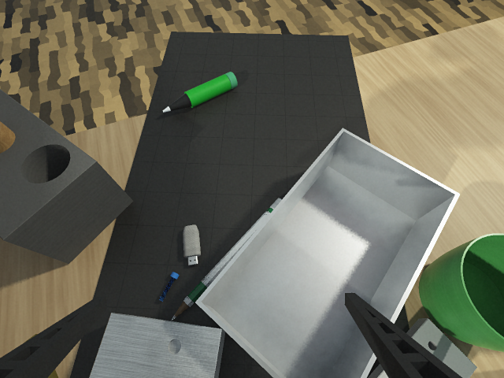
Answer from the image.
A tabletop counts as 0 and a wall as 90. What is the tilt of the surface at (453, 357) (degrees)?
Approximately 0°.
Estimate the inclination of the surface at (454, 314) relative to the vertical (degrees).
Approximately 2°.
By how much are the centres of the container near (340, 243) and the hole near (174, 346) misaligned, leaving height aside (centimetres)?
Approximately 12 cm.
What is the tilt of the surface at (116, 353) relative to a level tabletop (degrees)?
Approximately 0°.
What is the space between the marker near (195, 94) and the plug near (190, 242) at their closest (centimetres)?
Approximately 14 cm.
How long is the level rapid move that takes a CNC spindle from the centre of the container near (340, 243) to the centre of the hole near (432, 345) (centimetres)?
Approximately 9 cm.
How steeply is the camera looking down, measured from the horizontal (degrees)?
Approximately 62°.
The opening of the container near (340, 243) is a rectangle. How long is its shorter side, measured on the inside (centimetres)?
Approximately 9 cm.
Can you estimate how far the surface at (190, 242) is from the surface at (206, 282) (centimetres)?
Approximately 4 cm.
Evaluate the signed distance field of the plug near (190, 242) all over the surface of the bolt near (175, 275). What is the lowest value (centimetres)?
Approximately 1 cm.
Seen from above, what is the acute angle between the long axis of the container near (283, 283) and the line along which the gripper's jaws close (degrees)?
Approximately 50°.
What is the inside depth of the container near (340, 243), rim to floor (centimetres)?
Approximately 5 cm.
